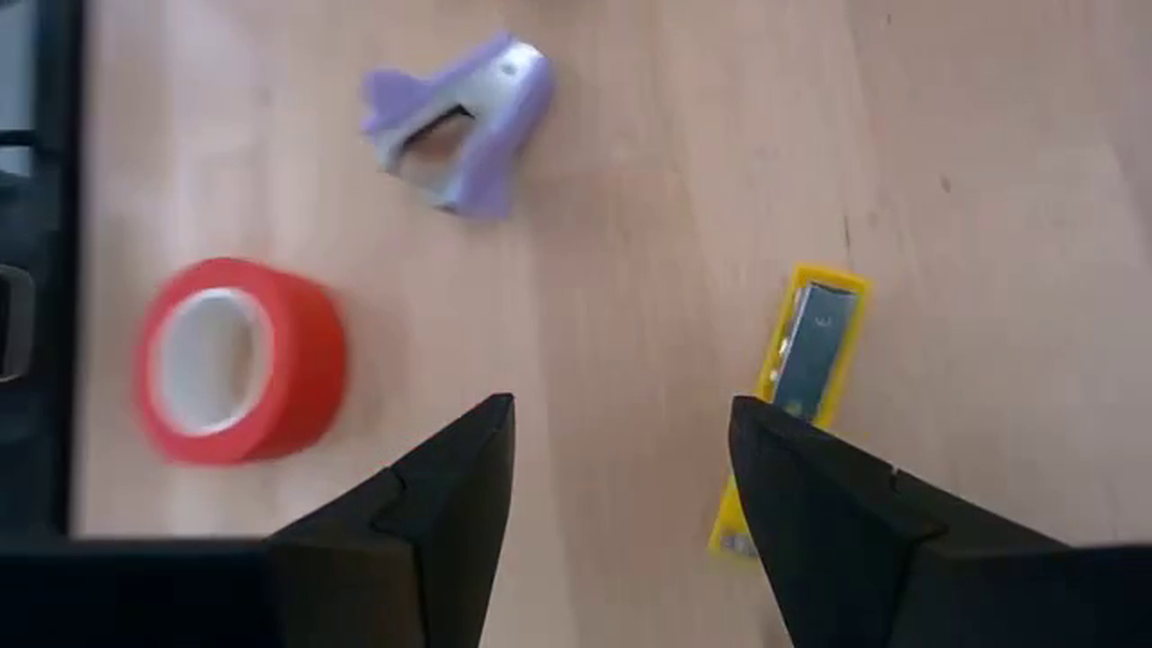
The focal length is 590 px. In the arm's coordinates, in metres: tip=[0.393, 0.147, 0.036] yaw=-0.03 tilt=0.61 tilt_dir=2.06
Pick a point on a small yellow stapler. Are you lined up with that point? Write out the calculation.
Small yellow stapler: at (805, 351)
Going straight down, the gripper lands at: (672, 419)
Offset right in the picture ~ 0.034 m
Offset up in the picture ~ 0.017 m
Picture right, in the arm's axes = (cos(yaw), sin(yaw)) = (cos(-0.03), sin(-0.03)) = (1.000, -0.030)
Picture up, in the arm's axes = (-sin(yaw), cos(yaw)) = (0.030, 1.000)
Move = offset right * picture right + offset up * picture up = 0.034 * (1.000, -0.030) + 0.017 * (0.030, 1.000) = (0.035, 0.016) m
Target = tip + move = (0.393, 0.147) + (0.035, 0.016) = (0.428, 0.163) m
Distance to move = sqrt(0.035**2 + 0.016**2) = 0.038 m
Lined up (within 0.02 m)? 0.038 >= 0.02, so no
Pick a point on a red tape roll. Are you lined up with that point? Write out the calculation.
Red tape roll: at (242, 360)
Going straight down, the gripper lands at: (672, 419)
Offset right in the picture ~ -0.121 m
Offset up in the picture ~ 0.016 m
Picture right, in the arm's axes = (cos(yaw), sin(yaw)) = (cos(-0.03), sin(-0.03)) = (1.000, -0.030)
Picture up, in the arm's axes = (-sin(yaw), cos(yaw)) = (0.030, 1.000)
Move = offset right * picture right + offset up * picture up = -0.121 * (1.000, -0.030) + 0.016 * (0.030, 1.000) = (-0.121, 0.020) m
Target = tip + move = (0.393, 0.147) + (-0.121, 0.020) = (0.272, 0.167) m
Distance to move = sqrt((-0.121)**2 + 0.020**2) = 0.123 m
Lined up (within 0.02 m)? 0.123 >= 0.02, so no
